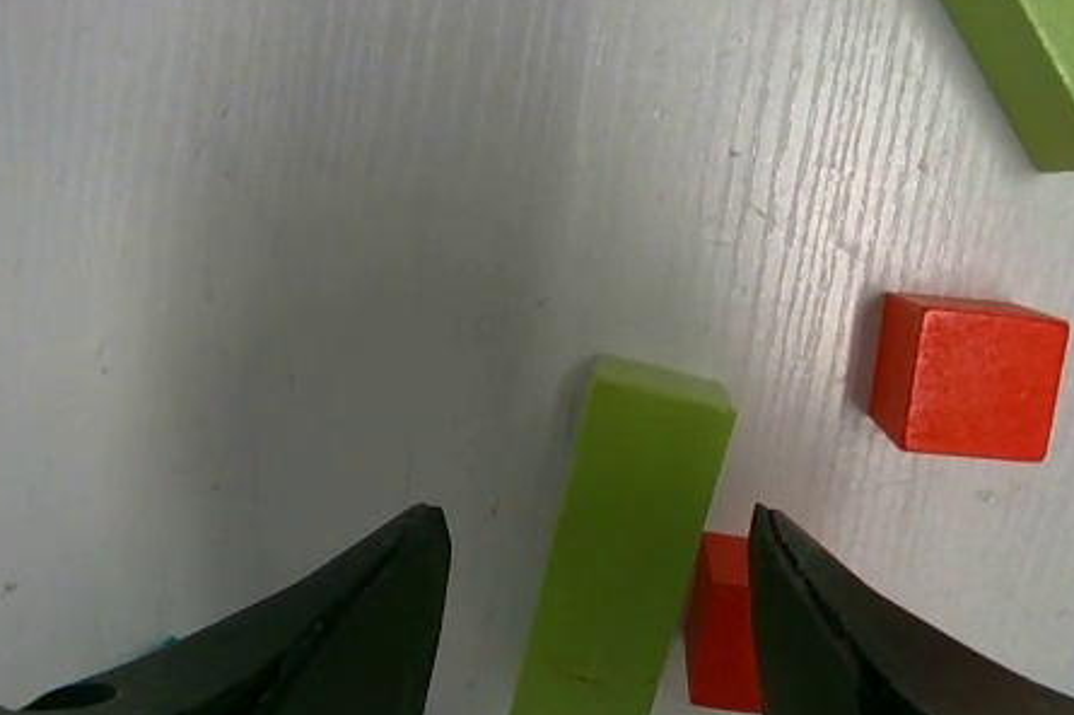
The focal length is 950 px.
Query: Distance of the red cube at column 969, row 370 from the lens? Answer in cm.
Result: The camera is 15.6 cm from the red cube at column 969, row 370.
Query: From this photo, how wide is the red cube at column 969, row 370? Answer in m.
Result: Just about 0.031 m.
